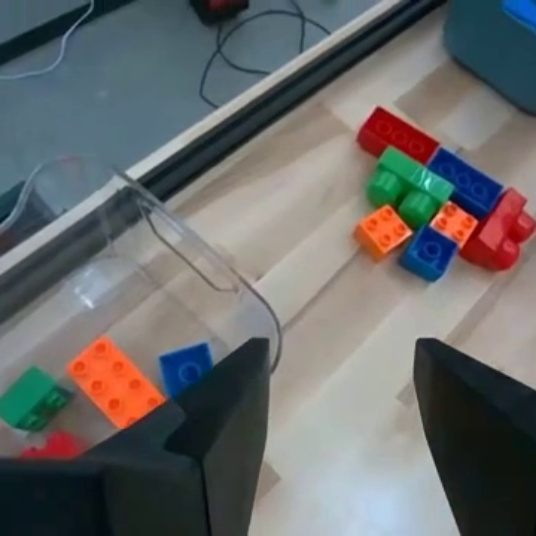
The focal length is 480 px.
Tracing a straight line with your finger from the red block near (387, 131) toward the green block near (26, 407), do you move right or left?
left
Is a right pan the correct fix for the orange block near (106, 374) being off-centre?
no
From the camera's perspective, if the gripper moves sideways to knock the green block near (26, 407) aside, is the gripper side closest to the green block near (26, 407) its left or right?
left
Is a right pan the correct fix for the orange block near (106, 374) being off-centre?
no
If you pull the red block near (387, 131) toward the centre of the photo, on which side of it are you, right or left?
left
Moving at the same steady speed straight from the camera, which could the gripper reach first, the green block near (26, 407) or the red block near (387, 131)?
the green block
